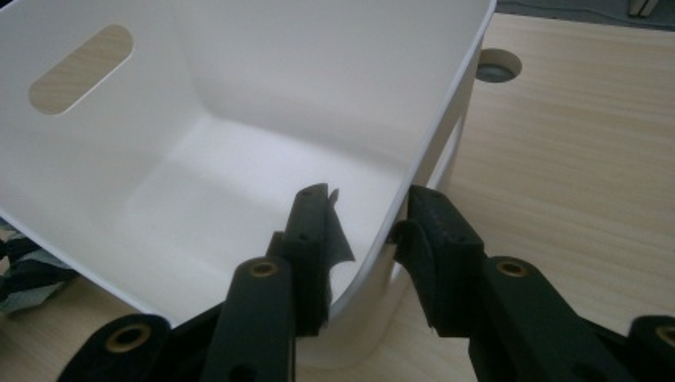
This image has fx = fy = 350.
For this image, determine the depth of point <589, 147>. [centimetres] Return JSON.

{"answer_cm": 26.2}

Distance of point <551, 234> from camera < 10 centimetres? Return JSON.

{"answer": false}

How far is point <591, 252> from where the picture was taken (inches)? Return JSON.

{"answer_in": 8.8}

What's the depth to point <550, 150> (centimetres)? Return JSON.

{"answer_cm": 26.6}

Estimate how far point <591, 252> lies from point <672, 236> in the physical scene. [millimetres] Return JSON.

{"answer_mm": 51}

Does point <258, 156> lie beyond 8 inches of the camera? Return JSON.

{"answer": true}

